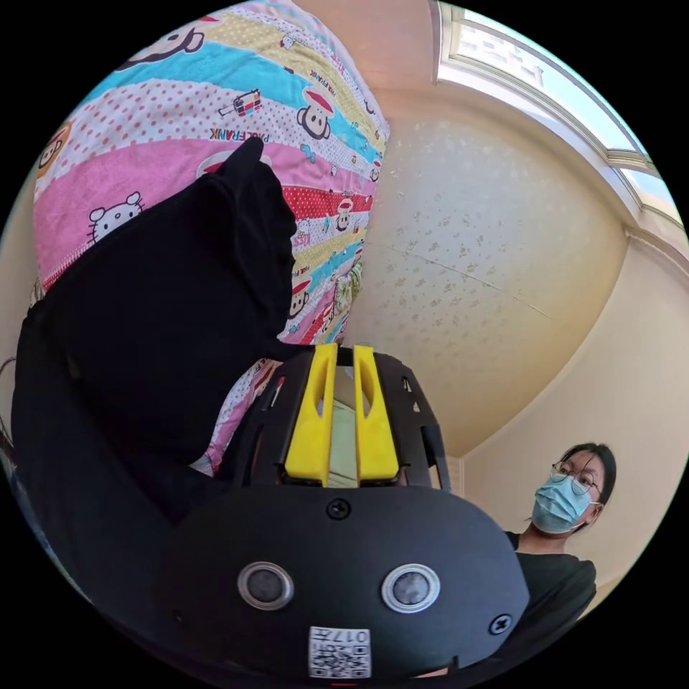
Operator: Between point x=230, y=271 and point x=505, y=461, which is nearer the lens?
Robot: Point x=230, y=271 is in front.
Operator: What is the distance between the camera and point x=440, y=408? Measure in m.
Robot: Around 2.394m.
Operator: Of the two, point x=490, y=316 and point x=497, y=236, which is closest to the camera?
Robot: Point x=497, y=236 is nearer.
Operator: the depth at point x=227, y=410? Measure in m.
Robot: I'd estimate 0.545m.
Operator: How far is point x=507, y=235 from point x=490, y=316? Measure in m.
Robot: Close to 0.735m.
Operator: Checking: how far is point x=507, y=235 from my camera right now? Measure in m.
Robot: Around 1.137m.
